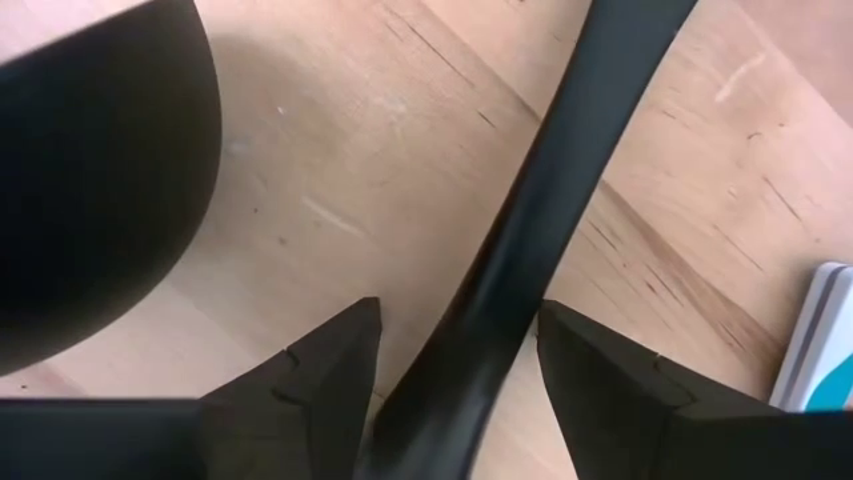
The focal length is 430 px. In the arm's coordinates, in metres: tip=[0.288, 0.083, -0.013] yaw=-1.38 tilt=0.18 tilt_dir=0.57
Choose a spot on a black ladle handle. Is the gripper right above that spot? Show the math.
Black ladle handle: pixel (535, 254)
Where the gripper would land: (465, 317)
Offset right in the picture ≈ 0.016 m
Offset up in the picture ≈ 0.018 m
Picture right, in the arm's axes = (cos(yaw), sin(yaw)) = (cos(-1.38), sin(-1.38)) = (0.190, -0.982)
Picture up, in the arm's axes = (-sin(yaw), cos(yaw)) = (0.982, 0.190)
Move = offset right * picture right + offset up * picture up = 0.016 * (0.190, -0.982) + 0.018 * (0.982, 0.190) = (0.021, -0.012) m
New position = tip + move = (0.288, 0.083) + (0.021, -0.012) = (0.309, 0.071) m
Distance to move = sqrt(0.021^2 + (-0.012)^2) = 0.024 m
Lined up (within 0.02 m)? 0.024 >= 0.02, so no
